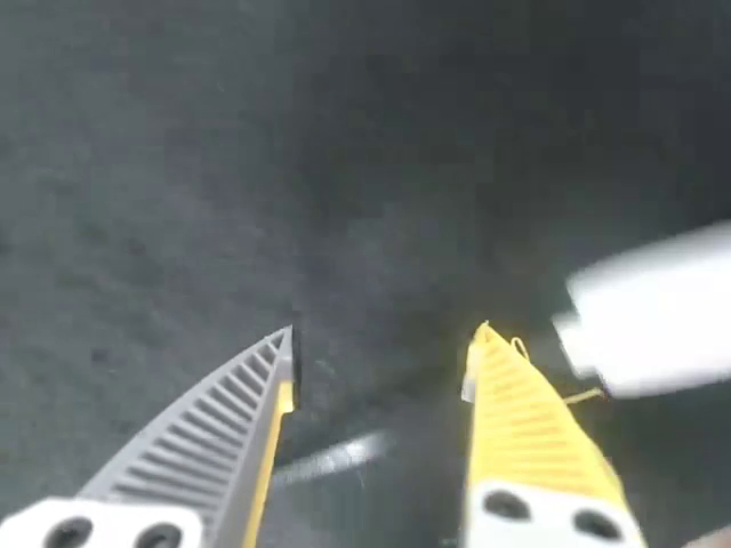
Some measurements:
Determine whether pixel (42,211) or pixel (651,494) is closer to the camera.
pixel (42,211)

Need depth of pixel (501,47) from the camera. In centimeters, please. Digits only.
13.7

Calculate the distance from pixel (428,363) to pixel (216,65). In centimeters, please. Digits only.
10.7

Is pixel (216,65) more in the foreground than pixel (53,480)? Write 1 for yes and 0 for no.
1

Not the pixel distance, the real one: how far is pixel (651,494) from pixel (53,480) (centimeters)? Digits only.
20.7

i need the depth for pixel (428,363)
In centimeters, please. Digits only.
16.6

